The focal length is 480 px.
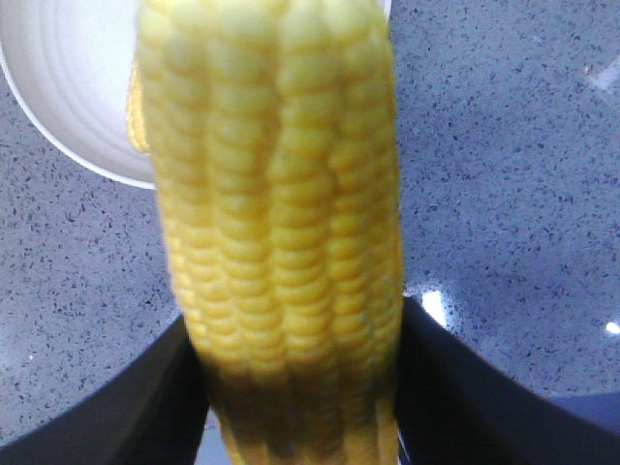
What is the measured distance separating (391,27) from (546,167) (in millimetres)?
104

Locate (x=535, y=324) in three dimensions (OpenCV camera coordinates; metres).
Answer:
(0.113, 0.054, 0.231)

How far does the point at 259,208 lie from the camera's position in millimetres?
75

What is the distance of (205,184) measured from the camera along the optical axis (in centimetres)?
7.3

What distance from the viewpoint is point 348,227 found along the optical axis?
7.8 centimetres

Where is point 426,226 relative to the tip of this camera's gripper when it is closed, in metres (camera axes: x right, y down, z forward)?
(0.063, -0.023, 0.118)

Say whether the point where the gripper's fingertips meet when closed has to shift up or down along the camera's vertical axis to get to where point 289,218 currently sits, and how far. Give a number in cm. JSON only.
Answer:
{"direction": "up", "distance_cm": 2.9}

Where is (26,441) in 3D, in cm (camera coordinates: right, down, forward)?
(-3.6, 3.0, 6.3)

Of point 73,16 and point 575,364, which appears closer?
point 575,364

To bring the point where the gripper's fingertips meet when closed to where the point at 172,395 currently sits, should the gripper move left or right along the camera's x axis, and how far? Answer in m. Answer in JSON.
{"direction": "left", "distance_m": 0.021}

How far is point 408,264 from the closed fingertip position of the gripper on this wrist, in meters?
0.13

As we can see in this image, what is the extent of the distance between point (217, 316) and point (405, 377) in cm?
4.5

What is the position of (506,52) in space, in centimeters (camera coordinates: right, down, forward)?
(10.4, -8.0, 24.1)

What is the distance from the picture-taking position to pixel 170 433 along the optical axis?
0.08 m

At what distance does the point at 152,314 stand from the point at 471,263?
6.33 inches

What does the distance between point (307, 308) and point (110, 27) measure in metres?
0.23

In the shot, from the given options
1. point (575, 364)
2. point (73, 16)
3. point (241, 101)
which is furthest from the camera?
point (73, 16)

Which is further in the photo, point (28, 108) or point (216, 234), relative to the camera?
point (28, 108)

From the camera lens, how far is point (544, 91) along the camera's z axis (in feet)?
0.78

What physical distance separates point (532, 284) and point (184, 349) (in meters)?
0.20

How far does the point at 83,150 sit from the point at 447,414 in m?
0.21

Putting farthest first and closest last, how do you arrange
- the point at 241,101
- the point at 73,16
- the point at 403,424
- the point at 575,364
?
the point at 73,16
the point at 575,364
the point at 403,424
the point at 241,101

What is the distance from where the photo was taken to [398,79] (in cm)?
24.4

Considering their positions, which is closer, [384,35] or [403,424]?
[384,35]

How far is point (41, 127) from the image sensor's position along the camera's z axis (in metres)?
0.23

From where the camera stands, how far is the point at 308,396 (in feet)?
0.30

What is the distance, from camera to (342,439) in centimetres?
9.9
